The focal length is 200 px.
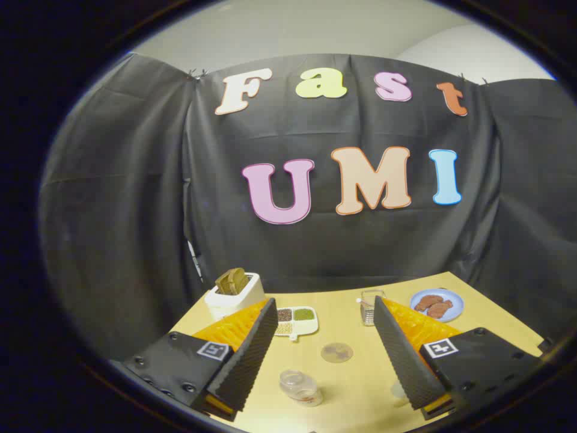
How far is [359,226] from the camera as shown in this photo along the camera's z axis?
2.731 feet

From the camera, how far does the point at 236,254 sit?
92.0 centimetres

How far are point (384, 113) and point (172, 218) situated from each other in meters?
1.14

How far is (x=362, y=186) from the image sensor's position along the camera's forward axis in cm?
80.3

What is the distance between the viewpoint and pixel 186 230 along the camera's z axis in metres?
0.88

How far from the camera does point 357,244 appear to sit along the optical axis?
0.84 meters

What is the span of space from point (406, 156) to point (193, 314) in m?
1.20

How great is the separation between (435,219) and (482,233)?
357 millimetres

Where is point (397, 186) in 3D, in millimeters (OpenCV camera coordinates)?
(483, -161, 781)

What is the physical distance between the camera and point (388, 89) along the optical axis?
2.226ft

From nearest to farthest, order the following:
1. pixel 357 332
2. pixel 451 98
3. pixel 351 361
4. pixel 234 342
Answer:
pixel 234 342 < pixel 351 361 < pixel 357 332 < pixel 451 98

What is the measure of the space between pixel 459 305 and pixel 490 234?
0.66 m

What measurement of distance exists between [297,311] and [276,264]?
0.34 metres

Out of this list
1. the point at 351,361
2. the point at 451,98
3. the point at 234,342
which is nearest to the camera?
the point at 234,342

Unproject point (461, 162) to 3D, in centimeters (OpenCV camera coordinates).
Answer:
(88.7, -35.2, 70.3)

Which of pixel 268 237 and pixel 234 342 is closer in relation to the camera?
pixel 234 342

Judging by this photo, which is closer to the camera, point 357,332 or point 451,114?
point 357,332

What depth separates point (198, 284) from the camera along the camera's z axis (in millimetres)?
888

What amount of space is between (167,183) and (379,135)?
1019 mm

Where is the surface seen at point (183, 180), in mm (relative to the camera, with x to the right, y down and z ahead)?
(-542, -209, 885)

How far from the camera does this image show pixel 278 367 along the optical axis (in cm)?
36.5

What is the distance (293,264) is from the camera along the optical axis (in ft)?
2.95
